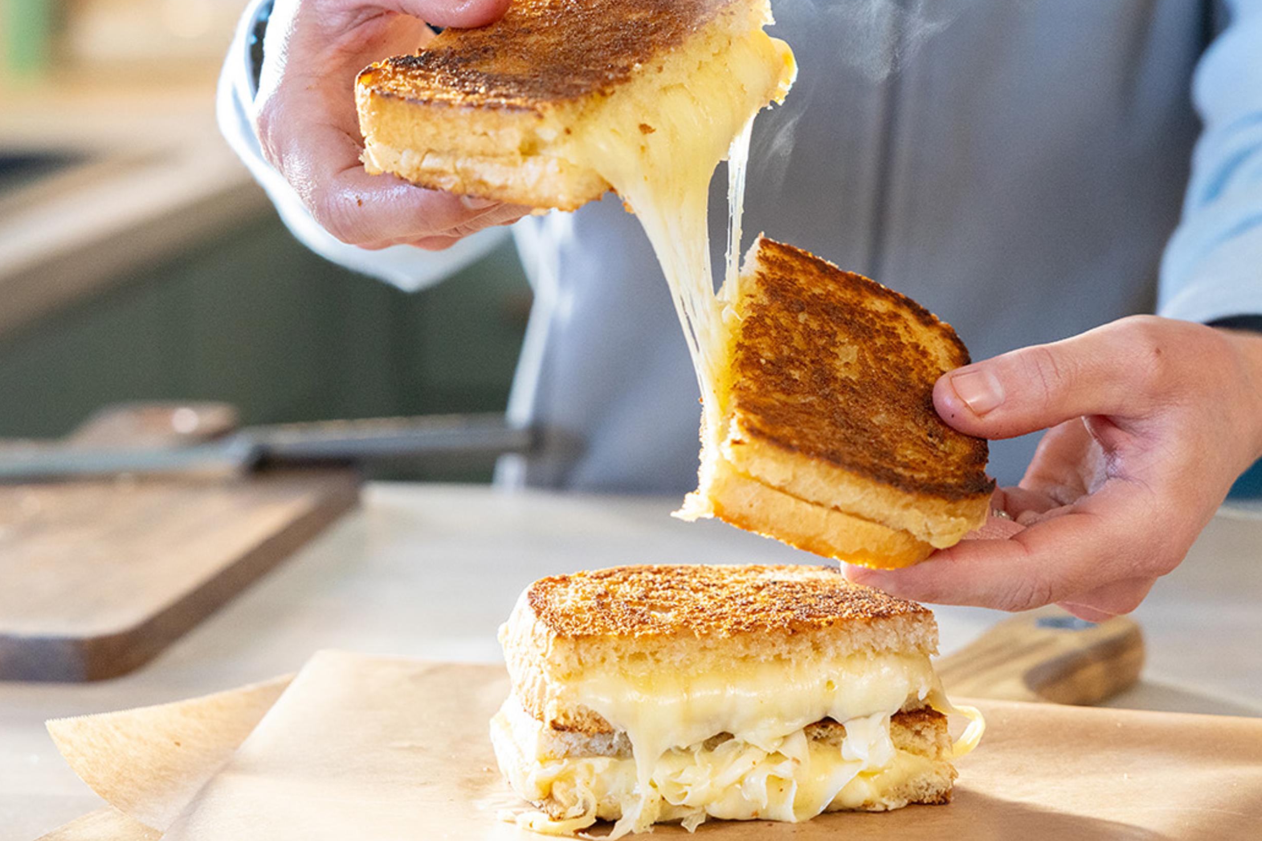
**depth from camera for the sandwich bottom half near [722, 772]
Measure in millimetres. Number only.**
706

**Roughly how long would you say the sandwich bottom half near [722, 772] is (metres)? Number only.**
0.122

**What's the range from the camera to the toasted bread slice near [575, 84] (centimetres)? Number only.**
66.4

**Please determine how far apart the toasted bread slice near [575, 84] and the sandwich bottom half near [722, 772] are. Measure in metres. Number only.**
0.192

